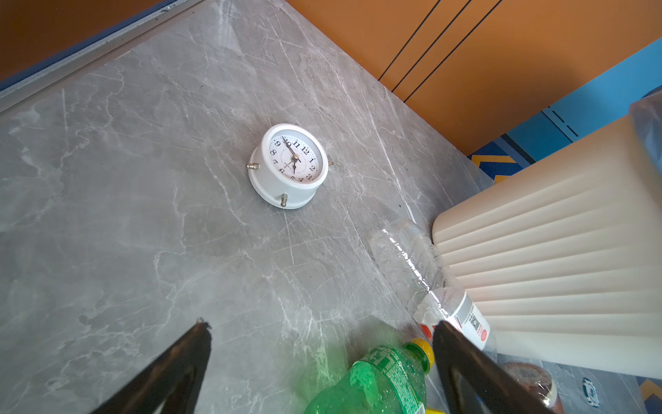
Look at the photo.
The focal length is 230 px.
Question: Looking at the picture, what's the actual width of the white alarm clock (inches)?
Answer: 2.9 inches

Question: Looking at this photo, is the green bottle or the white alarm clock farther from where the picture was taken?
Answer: The white alarm clock

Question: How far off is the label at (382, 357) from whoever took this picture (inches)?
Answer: 8.7 inches

